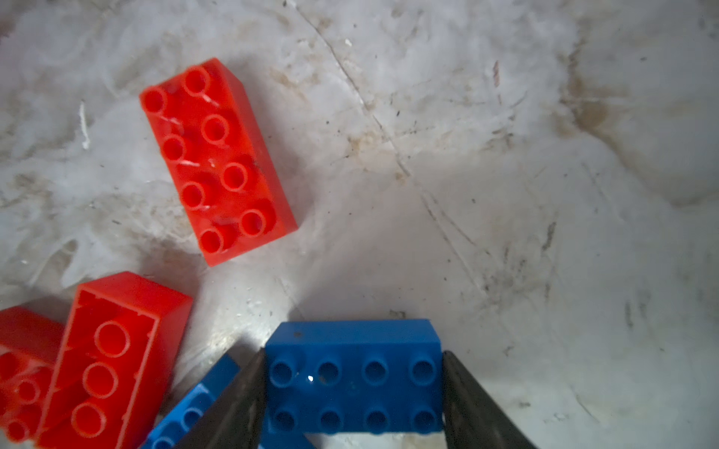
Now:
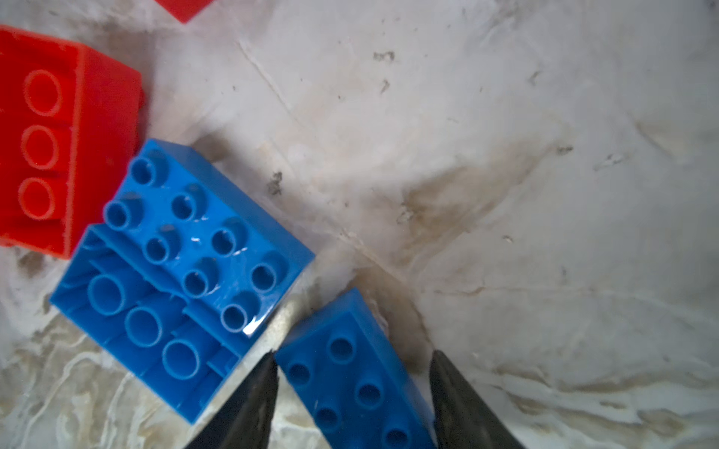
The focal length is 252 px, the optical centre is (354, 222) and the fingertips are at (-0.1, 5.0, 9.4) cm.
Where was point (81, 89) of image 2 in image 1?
[150, 346]
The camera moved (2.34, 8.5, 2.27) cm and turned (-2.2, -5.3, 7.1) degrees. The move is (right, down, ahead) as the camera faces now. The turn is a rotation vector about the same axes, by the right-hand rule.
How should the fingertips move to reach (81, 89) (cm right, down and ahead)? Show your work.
Same point in image 1: (150, 346)
Lens distortion: small
With the camera's turn undone = (150, 346) rotated by (2.2, 5.3, -7.1) degrees = (204, 348)
Parallax in y = 348 - 89 = 259 px
Pixels from centre = 348 - 222 = 126 px
Depth = (focal length · move down - pixels from centre · move ahead) / parallax = (252 · 8.5 - 126 · 2.27) / 259 = (2142 - 286.02) / 259 = 1855.98 / 259 = 7.2 cm
Right of the camera ≈ -7.8 cm
Down from the camera ≈ -3.5 cm
From the fingertips = (right, down, depth) - fingertips = (-7.8, -3.5, 7.2) - (-0.1, 5.0, 9.4) = (-7.7, -8.5, -2.2) cm
Between the fingers? no
